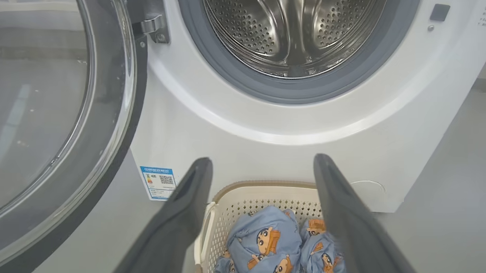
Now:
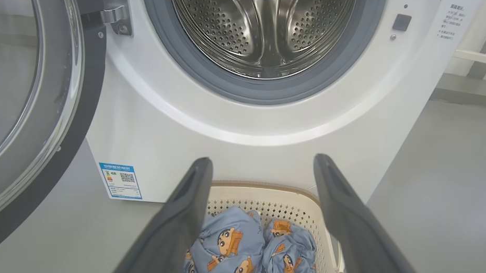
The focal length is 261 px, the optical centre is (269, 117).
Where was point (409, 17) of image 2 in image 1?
[447, 6]
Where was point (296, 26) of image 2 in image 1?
[322, 23]
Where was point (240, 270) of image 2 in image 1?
[279, 268]
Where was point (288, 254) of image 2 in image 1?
[326, 253]
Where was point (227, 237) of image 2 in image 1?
[266, 236]
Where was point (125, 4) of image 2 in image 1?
[163, 13]
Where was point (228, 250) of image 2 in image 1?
[267, 249]
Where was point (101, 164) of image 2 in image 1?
[141, 168]
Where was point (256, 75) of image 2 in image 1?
[284, 75]
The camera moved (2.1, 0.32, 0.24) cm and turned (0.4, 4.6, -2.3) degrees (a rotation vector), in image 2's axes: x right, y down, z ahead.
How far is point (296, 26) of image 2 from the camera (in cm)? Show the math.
In image 1: (322, 23)
Lens distortion: small
Corrected for the turn = (322, 23) rotated by (-0.4, -4.6, 2.3) degrees = (304, 28)
Disparity in x = 304 − 296 = 8 px, too small to triangulate
Depth ≈ 65.6 cm
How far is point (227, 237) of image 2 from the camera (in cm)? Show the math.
In image 1: (266, 236)
Lens distortion: small
Corrected for the turn = (266, 236) rotated by (-0.4, -4.6, 2.3) degrees = (240, 238)
Disparity in x = 240 − 227 = 13 px
Pixels from centre = 240 − 269 = -29 px
Depth = (focal length × move right − pixels from centre × move ahead) ÷ disparity = (261 × 2.1 − (-29) × 0.24) ÷ 13 = (548.1 − (-6.96)) ÷ 13 = 555.06 ÷ 13 = 42.7 cm
